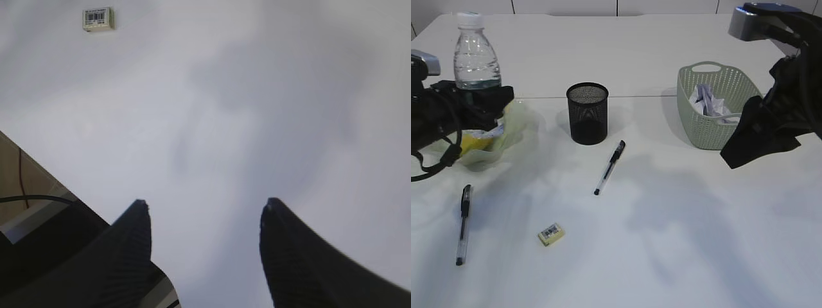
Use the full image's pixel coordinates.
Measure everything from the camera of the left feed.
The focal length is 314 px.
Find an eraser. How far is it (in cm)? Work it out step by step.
Location: (98, 18)
Edge pixels: (82, 22), (115, 17)
Apparent span = sqrt((115 - 82)^2 + (22 - 17)^2) = 33 px
True span: about 3.6 cm
Depth = focal length * true span / apparent span = 314 * 3.6 / 33 = 34.3 cm
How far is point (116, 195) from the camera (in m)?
0.351
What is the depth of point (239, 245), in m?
0.323
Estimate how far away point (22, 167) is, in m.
1.357
